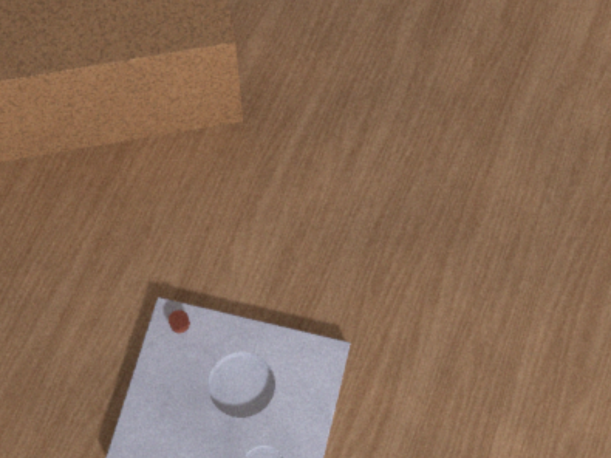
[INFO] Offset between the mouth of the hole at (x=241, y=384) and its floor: 0.9 cm
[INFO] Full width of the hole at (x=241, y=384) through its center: 4.2 cm
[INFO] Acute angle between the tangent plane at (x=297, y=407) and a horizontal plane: 0°
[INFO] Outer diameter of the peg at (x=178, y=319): 1.3 cm
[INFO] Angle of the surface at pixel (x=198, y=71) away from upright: 0°
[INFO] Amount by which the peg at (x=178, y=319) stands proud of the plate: 0.8 cm
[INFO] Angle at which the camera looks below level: 65°
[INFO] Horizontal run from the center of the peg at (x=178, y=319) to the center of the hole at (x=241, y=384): 5.6 cm
